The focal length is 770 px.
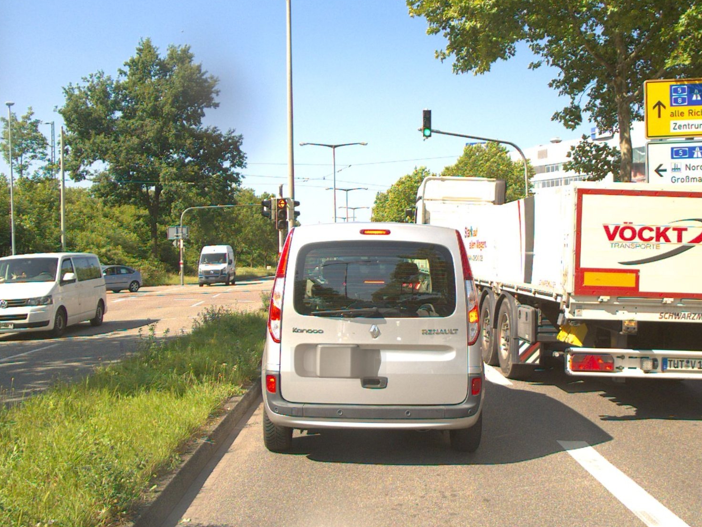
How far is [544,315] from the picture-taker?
8762mm

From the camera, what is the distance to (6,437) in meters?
5.36

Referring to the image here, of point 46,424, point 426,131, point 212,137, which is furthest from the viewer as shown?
point 212,137

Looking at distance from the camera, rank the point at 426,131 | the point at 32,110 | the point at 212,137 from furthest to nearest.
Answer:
the point at 212,137 > the point at 32,110 > the point at 426,131

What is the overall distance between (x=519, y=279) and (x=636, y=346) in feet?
7.27

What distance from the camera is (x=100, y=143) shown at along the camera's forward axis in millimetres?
67803

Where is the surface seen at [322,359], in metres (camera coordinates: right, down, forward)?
(-0.21, 0.68, 5.74)

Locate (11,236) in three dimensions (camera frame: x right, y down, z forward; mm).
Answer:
(-20392, -1555, 46222)

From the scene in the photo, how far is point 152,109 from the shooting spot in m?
69.0

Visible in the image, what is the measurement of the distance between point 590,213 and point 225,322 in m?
9.88

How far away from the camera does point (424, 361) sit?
224 inches

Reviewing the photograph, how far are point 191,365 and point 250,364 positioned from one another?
77 cm

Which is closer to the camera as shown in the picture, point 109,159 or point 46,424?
point 46,424

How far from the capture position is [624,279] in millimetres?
7085

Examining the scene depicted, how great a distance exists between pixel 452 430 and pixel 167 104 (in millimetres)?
67043

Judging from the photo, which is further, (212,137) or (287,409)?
(212,137)

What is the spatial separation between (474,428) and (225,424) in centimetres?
223

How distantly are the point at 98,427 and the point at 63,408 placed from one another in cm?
92

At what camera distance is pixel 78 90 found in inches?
2959

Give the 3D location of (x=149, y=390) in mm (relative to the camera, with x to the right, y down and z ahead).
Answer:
(-1915, 1146, 7308)

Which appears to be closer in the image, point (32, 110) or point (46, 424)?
point (46, 424)

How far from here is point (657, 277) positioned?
7.44 meters

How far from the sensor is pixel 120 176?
72458 mm
